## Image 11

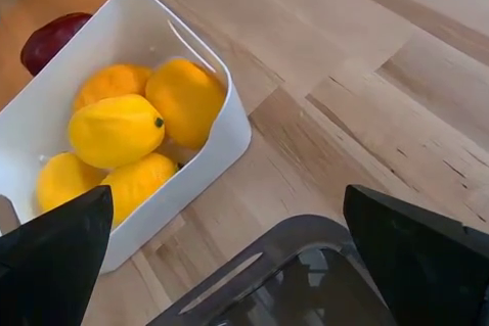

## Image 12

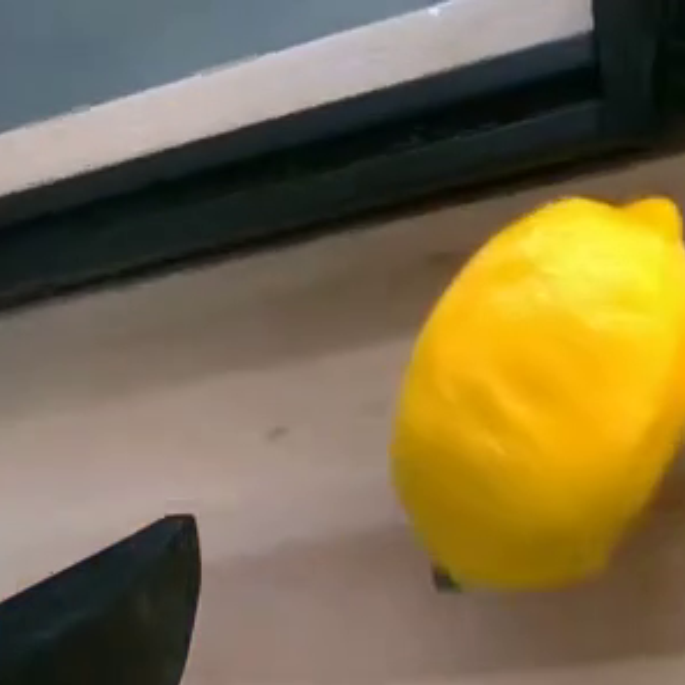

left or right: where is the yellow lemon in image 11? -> Left.
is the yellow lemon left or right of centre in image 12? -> Right.
